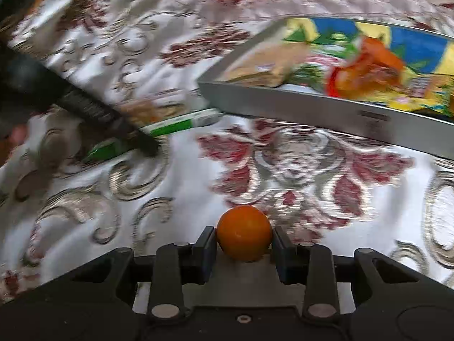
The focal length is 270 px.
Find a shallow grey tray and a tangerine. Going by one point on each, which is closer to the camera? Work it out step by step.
Shallow grey tray: pixel (446, 140), depth ≈ 16.3 cm
Tangerine: pixel (244, 228), depth ≈ 13.6 cm
Compare the depths: 13.6 < 16.3
Closer to the camera: tangerine
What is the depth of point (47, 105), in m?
0.113
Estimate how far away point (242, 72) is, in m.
0.286
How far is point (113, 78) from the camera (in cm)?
34.5
